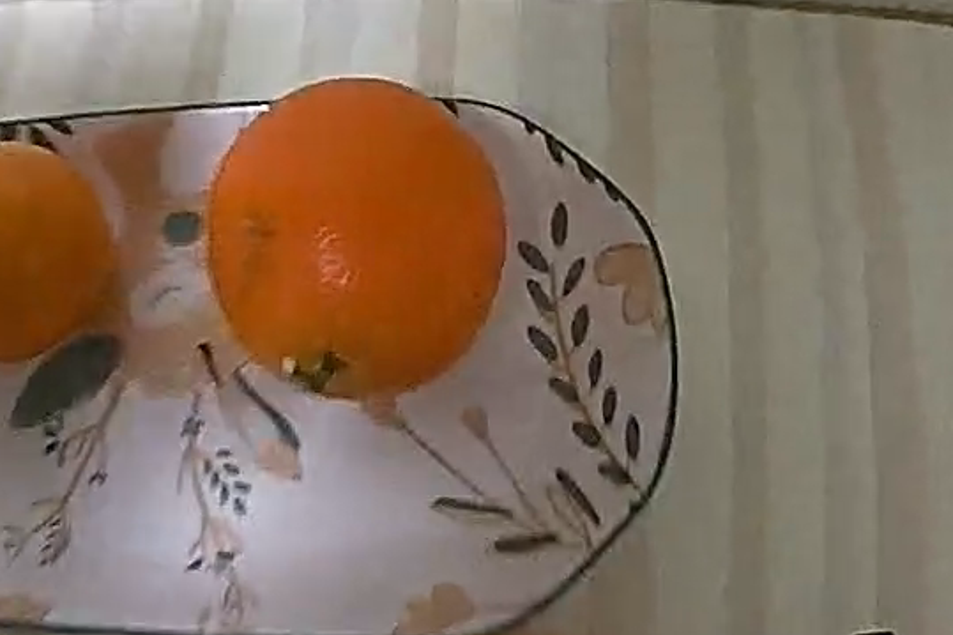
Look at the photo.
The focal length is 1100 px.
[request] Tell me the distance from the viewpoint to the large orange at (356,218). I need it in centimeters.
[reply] About 25.3 cm
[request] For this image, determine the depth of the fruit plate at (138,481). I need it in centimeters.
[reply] About 31.0 cm
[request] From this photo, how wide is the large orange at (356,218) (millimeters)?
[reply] About 74 mm
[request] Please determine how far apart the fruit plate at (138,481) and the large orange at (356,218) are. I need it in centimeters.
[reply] About 11.1 cm
